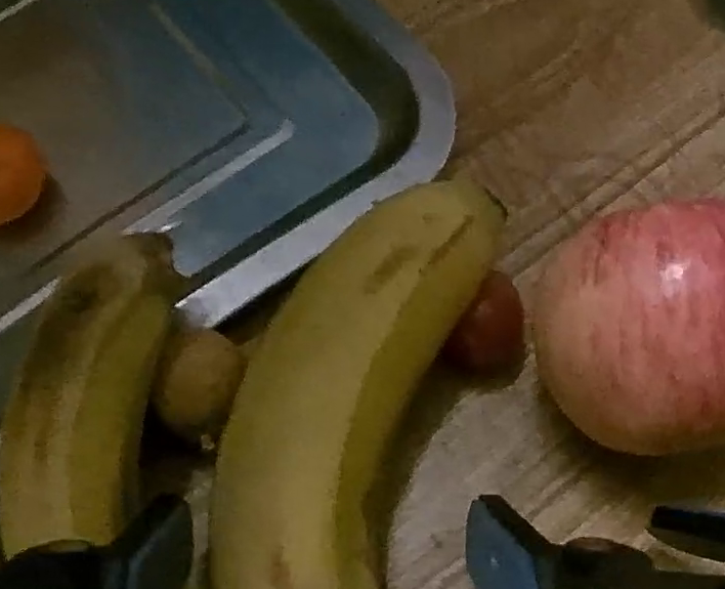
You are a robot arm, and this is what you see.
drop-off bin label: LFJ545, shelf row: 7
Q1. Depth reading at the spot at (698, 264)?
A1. 13.8 cm.

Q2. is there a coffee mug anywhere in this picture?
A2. no, there's no mug

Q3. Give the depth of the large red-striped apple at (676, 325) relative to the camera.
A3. 13.6 cm.

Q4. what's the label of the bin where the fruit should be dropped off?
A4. LFJ545

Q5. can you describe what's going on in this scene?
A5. two bananas lie on a wood-grain surface, with a small round brownish-yellow item between them and a small round red one beside the bigger-looking banana. a pink-red apple sits on the right, and a shiny metal tray with a round orange item in it is at the upper left. dark gripper fingers show along the bottom edge.

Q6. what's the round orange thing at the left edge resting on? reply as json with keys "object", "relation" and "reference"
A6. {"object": "round orange thing", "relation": "in", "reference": "metal tray"}

